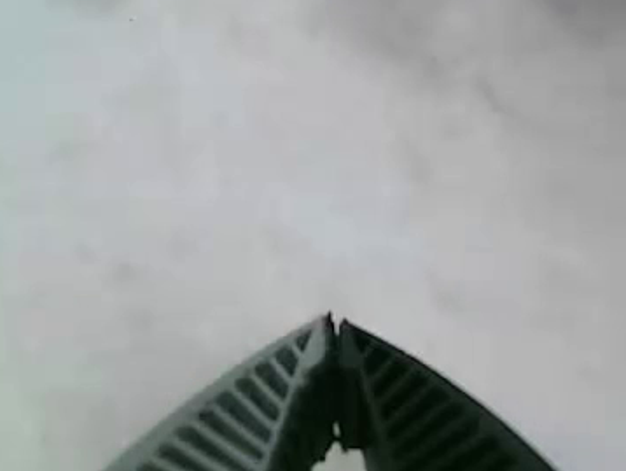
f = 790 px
<question>Work out how far the spot at <278, 16> is from the camera's viewpoint. Round it. Answer in a sentence.</question>
<answer>Measured from the camera, the spot at <278, 16> is 0.17 m away.</answer>
<question>How far away from the viewer does the spot at <105, 156> sit? Round it. Answer in a sentence.</question>
<answer>From the lens, the spot at <105, 156> is about 0.19 m away.</answer>
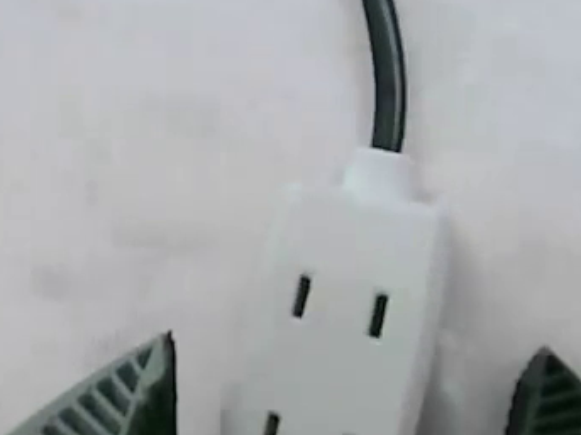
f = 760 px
<question>Work out how far the spot at <236, 253> is from the camera's viewpoint. Round it. Answer in a sentence.</question>
<answer>Measured from the camera, the spot at <236, 253> is 0.14 m away.</answer>
<question>How far away from the viewer does the spot at <244, 9> sit? Round it. Answer in a sentence.</question>
<answer>From the lens, the spot at <244, 9> is about 0.14 m away.</answer>
